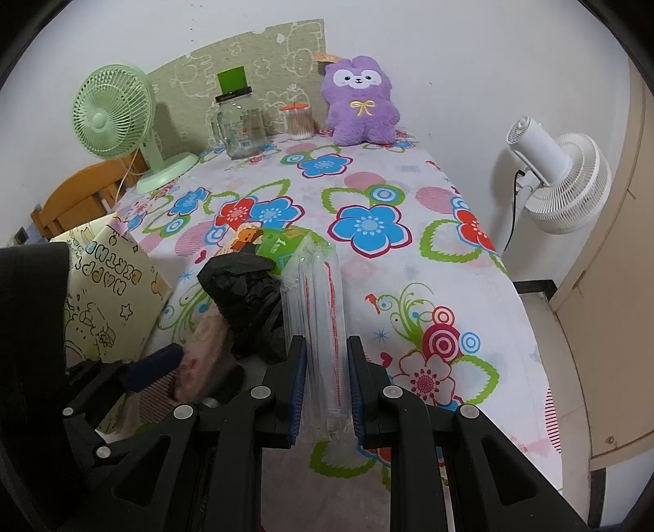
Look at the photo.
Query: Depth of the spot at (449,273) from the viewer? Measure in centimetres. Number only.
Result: 19.2
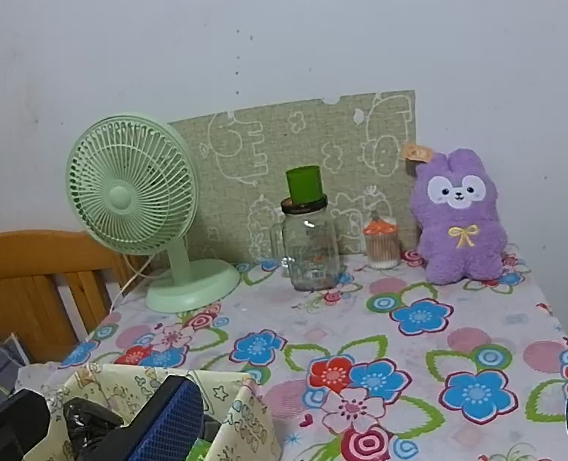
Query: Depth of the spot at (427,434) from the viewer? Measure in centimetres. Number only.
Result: 37.4
